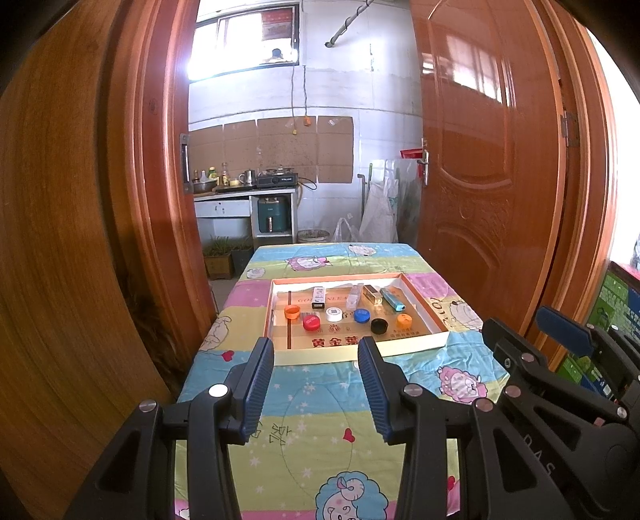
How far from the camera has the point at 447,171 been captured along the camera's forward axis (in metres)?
0.880

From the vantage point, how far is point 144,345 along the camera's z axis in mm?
246

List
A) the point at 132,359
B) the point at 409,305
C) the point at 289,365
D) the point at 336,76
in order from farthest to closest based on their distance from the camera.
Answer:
the point at 336,76
the point at 409,305
the point at 289,365
the point at 132,359

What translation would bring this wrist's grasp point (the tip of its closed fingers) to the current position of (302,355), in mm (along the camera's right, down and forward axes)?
(-22, 73, 210)

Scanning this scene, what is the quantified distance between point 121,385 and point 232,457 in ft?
0.494

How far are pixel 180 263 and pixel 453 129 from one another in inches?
41.51

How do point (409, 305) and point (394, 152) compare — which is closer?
point (409, 305)

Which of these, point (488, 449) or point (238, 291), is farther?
point (238, 291)

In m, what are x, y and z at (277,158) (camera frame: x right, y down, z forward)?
(-0.379, -1.121, 2.054)

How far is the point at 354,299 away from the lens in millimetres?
467

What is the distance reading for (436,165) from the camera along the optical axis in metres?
0.966

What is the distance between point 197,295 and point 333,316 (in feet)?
0.789

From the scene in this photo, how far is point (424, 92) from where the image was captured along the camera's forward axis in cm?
87.9

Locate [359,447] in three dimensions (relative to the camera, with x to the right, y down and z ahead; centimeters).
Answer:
(4.6, 18.9, 22.9)

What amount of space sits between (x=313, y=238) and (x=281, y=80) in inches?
62.45

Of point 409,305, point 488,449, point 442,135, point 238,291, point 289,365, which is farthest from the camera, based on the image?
point 442,135

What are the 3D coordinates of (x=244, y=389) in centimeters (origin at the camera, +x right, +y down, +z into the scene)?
(-2.6, 3.9, 7.9)

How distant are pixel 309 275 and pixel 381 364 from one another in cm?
53.1

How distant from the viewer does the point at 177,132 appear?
27.6 centimetres

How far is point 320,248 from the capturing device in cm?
80.7

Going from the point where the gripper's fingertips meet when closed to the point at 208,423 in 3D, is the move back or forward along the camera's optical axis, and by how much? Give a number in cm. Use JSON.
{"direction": "back", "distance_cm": 7.1}

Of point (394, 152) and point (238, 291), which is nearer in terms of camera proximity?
point (238, 291)

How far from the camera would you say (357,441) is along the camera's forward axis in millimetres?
235

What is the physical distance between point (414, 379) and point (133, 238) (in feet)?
1.417

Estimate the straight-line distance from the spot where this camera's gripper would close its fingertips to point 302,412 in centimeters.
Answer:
19.6

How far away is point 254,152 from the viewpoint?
202.0 centimetres

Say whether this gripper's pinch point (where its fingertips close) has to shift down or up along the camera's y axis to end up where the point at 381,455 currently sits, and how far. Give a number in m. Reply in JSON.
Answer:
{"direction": "down", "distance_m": 0.159}
